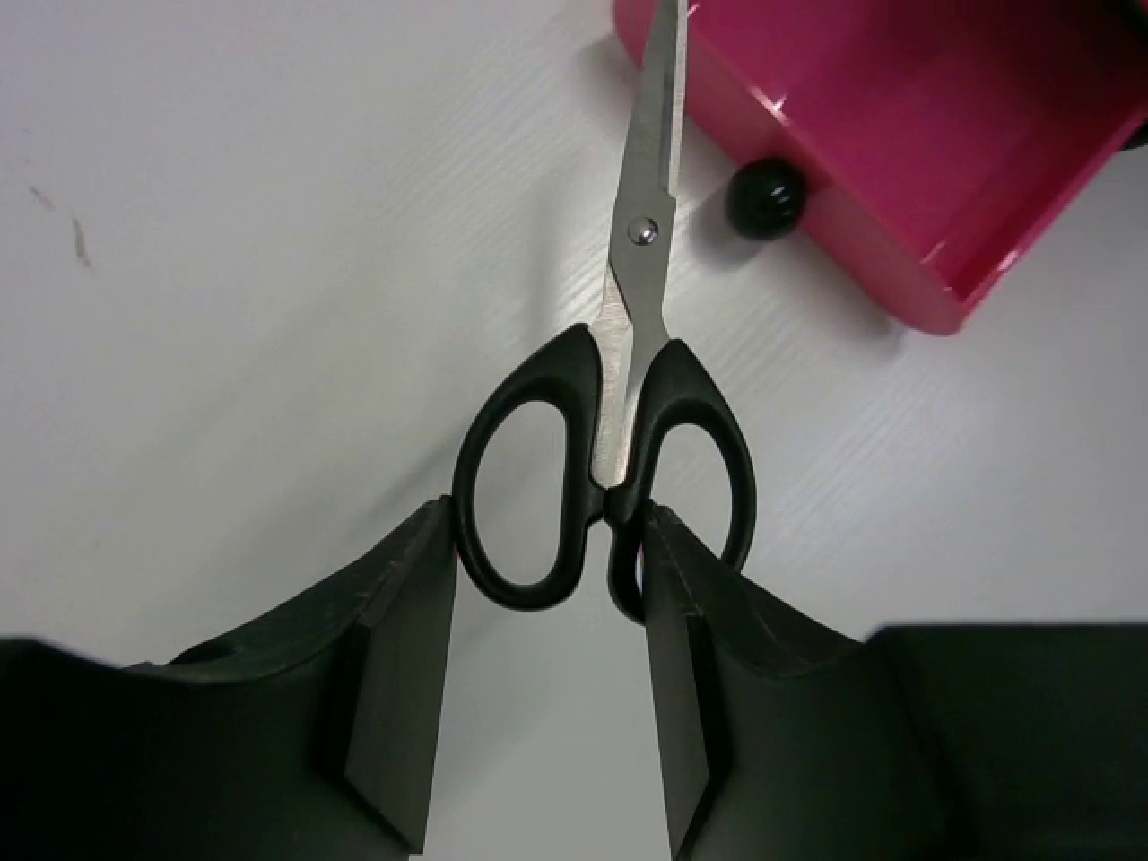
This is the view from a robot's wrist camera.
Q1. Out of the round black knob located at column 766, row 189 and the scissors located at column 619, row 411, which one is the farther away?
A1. The round black knob, I'd say.

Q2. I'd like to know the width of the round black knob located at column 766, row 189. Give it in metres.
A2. My estimate is 0.028 metres.

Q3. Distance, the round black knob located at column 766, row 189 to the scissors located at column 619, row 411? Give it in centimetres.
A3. It's about 14.6 centimetres.

